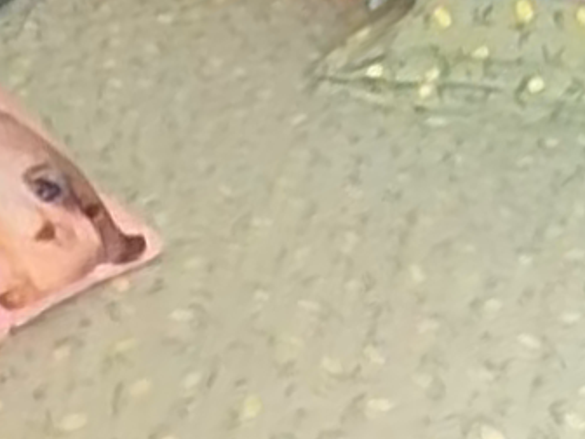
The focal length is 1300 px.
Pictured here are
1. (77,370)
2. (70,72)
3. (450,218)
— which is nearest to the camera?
(77,370)

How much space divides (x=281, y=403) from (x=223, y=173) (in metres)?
0.417

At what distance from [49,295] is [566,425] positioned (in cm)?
47.5

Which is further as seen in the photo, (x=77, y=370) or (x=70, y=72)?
(x=70, y=72)

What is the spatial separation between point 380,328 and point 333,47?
572 mm

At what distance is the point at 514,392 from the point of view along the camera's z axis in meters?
1.155

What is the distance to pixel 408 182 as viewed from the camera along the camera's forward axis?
1.475 meters

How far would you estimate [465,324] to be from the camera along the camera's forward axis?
1.236 m

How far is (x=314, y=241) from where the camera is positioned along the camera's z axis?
4.471 feet

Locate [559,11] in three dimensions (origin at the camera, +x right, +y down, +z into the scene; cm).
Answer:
(30.9, -24.0, 155.9)

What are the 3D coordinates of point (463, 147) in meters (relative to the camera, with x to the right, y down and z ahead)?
(0.201, -0.084, 1.564)

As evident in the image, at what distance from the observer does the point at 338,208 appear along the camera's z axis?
1.421m

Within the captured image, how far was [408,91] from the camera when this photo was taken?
1630 millimetres

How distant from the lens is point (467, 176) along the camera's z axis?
1.502 meters

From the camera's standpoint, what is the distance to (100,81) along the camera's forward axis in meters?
1.648

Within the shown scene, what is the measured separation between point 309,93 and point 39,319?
1.890 ft

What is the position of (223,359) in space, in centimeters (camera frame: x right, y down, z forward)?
(-6.2, 12.6, 116.6)

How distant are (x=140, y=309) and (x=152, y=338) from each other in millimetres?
47

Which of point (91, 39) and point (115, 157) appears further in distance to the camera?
point (91, 39)

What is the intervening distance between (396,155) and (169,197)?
276 mm

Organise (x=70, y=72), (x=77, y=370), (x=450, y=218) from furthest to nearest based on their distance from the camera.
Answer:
(x=70, y=72), (x=450, y=218), (x=77, y=370)

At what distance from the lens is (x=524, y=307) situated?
126.3 centimetres

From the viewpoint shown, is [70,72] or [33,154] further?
[70,72]
